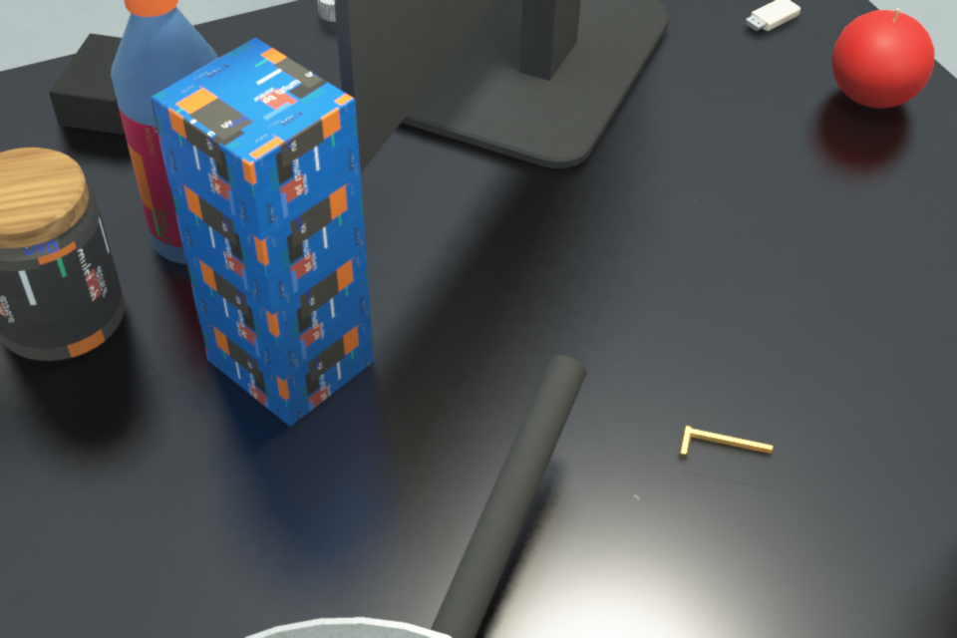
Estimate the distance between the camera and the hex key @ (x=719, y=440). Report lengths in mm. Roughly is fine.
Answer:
about 750 millimetres
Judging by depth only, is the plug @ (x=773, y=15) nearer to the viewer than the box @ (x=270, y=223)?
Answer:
no
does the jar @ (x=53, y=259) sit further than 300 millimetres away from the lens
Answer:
yes
